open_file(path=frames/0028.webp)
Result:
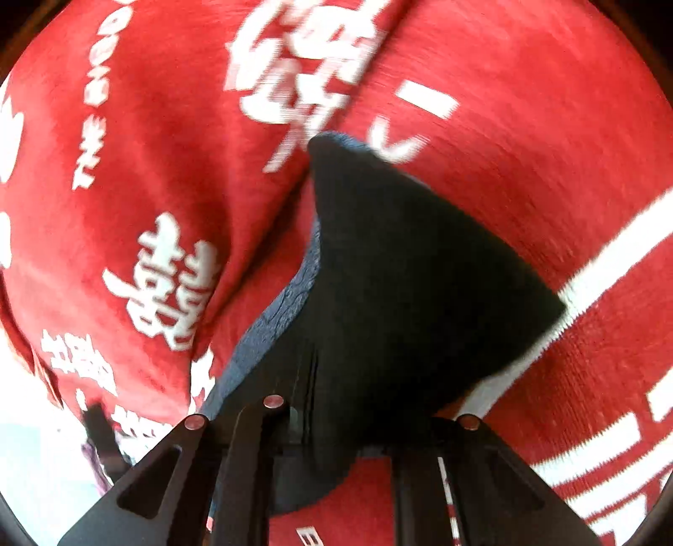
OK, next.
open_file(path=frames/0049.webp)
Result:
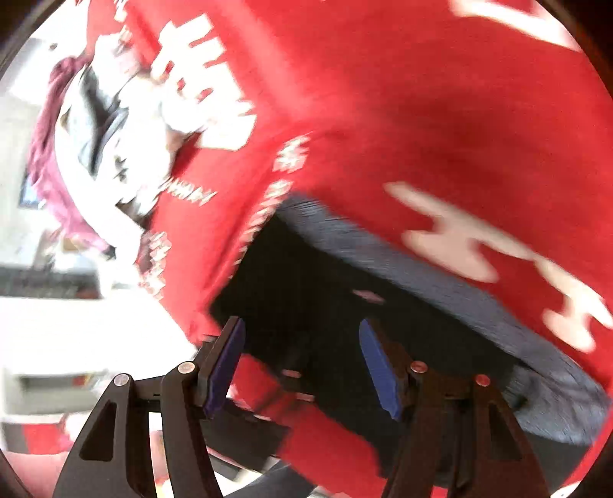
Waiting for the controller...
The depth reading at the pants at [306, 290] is 0.261 m.
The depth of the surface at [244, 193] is 0.386 m.
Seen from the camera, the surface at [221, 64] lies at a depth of 0.264 m.
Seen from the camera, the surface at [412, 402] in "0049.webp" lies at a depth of 0.060 m.
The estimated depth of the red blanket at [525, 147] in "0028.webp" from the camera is 0.080 m.
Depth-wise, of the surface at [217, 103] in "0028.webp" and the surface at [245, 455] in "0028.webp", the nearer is the surface at [245, 455] in "0028.webp".
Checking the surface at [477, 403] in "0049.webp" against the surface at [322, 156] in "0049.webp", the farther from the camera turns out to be the surface at [322, 156] in "0049.webp".
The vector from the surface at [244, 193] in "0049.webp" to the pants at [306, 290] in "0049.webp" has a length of 0.220 m.
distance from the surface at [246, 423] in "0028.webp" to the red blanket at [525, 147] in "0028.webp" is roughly 0.157 m
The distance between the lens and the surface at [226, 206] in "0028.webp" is 0.242 m.
